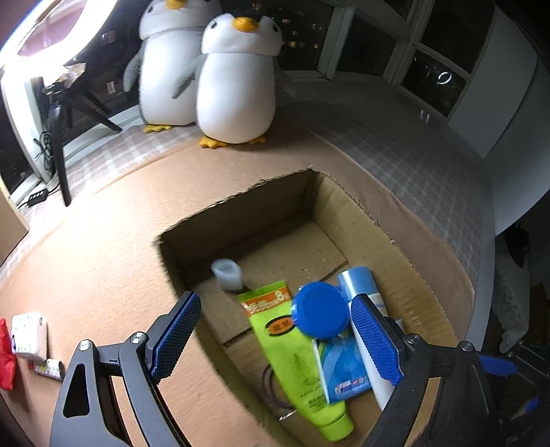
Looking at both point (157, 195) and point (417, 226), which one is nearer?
point (157, 195)

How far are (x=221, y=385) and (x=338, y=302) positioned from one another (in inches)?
5.35

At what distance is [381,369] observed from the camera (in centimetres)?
6.7

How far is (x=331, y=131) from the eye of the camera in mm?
398

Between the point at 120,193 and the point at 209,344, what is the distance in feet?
0.820

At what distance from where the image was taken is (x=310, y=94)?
514 millimetres

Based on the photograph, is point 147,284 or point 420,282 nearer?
point 420,282

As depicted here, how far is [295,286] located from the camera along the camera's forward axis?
0.696 ft

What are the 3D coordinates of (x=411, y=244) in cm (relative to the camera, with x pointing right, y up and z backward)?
(20.4, -2.1, -26.6)

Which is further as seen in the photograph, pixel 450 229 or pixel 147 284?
pixel 450 229

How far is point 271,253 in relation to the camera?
231 mm

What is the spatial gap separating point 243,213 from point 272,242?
2.08 inches

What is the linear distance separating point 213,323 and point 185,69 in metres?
0.362

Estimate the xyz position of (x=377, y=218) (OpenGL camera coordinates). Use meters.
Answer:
(0.148, 0.017, -0.279)

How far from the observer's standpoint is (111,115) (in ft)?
1.041

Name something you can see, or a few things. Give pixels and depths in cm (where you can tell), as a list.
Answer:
- round blue lid [319,315]: 17.1 cm
- green tube [292,354]: 16.4 cm
- patterned tissue pack [29,335]
- cardboard box [378,224]
- blue packet [343,371]: 15.2 cm
- small patterned case [47,368]

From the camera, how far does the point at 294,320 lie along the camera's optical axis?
170mm

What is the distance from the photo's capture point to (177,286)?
15.2 cm
